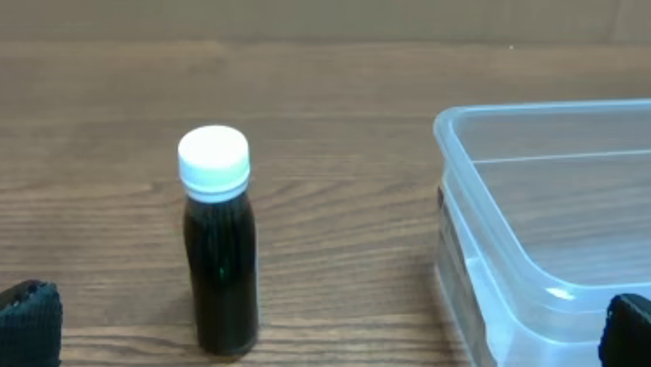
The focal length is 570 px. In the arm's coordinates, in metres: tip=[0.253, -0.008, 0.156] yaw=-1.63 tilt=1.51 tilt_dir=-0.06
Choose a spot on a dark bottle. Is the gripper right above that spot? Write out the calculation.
Dark bottle: pixel (213, 152)
Spot straight below the gripper: below the picture
Gap right in the picture: about -0.045 m
Gap up in the picture: about 0.131 m
Picture right, in the arm's axes = (cos(yaw), sin(yaw)) = (cos(-1.63), sin(-1.63)) = (-0.059, -0.998)
Picture up, in the arm's axes = (-sin(yaw), cos(yaw)) = (0.998, -0.059)
Move = gap right * picture right + gap up * picture up = -0.045 * (-0.059, -0.998) + 0.131 * (0.998, -0.059) = (0.133, 0.037) m
New position = tip + move = (0.253, -0.008) + (0.133, 0.037) = (0.386, 0.029) m
Distance to move = sqrt(0.133^2 + 0.037^2) = 0.138 m
Lined up (within 0.02 m)? 0.138 >= 0.02, so no
